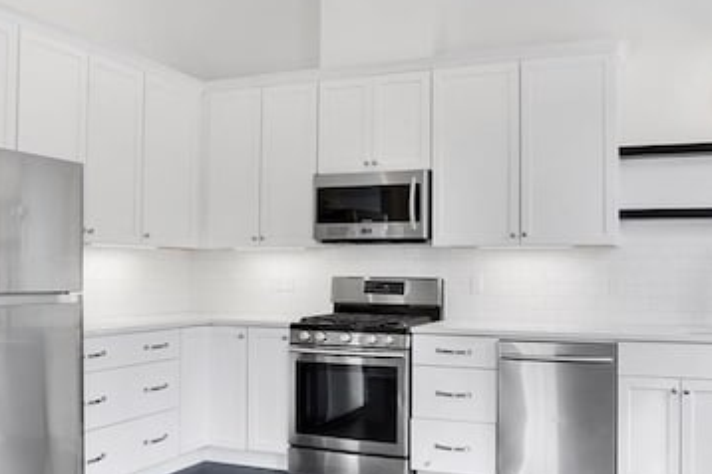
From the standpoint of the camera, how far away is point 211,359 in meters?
4.60

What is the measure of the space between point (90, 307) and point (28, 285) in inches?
51.5

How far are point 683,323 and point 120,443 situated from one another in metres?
3.18

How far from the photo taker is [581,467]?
3530mm

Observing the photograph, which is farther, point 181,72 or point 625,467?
point 181,72

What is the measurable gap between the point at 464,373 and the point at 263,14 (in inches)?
121

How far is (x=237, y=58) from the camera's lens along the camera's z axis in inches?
214

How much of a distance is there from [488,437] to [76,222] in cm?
234

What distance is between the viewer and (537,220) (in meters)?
4.01

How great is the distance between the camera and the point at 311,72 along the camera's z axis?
467cm

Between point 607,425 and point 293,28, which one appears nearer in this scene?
point 607,425

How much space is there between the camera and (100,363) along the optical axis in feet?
12.5

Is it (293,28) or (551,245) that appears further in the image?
(293,28)

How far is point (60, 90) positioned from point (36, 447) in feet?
5.96

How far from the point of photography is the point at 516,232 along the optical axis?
4068mm

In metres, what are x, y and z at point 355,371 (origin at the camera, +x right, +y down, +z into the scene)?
(0.00, 0.78, 4.14)

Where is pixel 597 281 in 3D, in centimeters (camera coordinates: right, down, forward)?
(144, 27, 413)

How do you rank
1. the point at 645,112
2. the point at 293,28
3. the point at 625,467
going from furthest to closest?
the point at 293,28
the point at 645,112
the point at 625,467

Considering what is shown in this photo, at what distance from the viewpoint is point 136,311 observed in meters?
4.85

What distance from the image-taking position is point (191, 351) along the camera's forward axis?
4481 millimetres

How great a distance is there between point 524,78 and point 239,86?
192cm

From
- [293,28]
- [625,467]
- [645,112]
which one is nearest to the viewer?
[625,467]

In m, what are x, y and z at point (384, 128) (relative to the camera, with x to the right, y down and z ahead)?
(0.19, -0.66, 4.44)
